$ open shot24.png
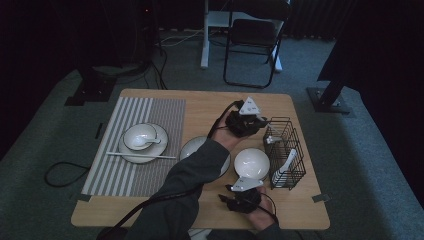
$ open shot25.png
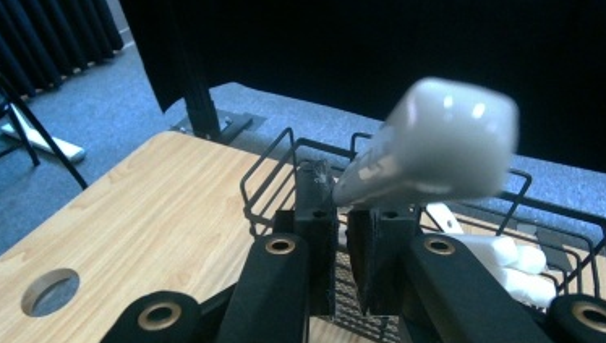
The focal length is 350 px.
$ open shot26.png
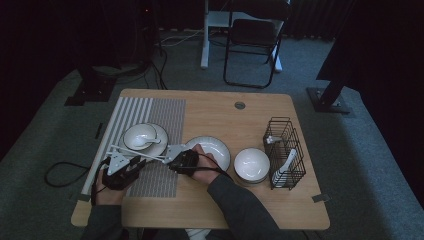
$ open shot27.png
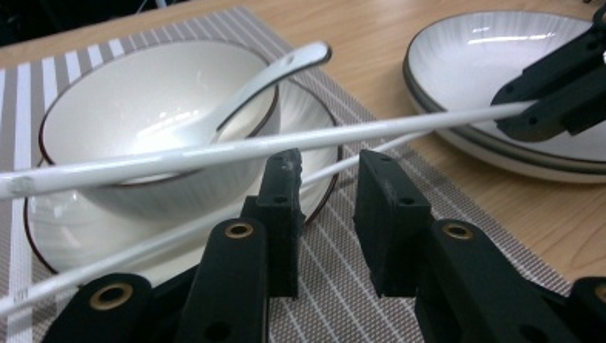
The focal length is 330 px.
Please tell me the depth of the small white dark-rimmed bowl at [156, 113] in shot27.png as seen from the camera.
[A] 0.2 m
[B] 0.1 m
[A] 0.2 m
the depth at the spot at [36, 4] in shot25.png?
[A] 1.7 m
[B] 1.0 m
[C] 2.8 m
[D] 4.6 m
[A] 1.7 m
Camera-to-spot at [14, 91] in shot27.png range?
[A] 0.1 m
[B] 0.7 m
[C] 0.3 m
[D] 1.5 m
[C] 0.3 m
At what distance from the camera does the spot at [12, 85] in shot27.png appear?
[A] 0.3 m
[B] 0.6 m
[A] 0.3 m
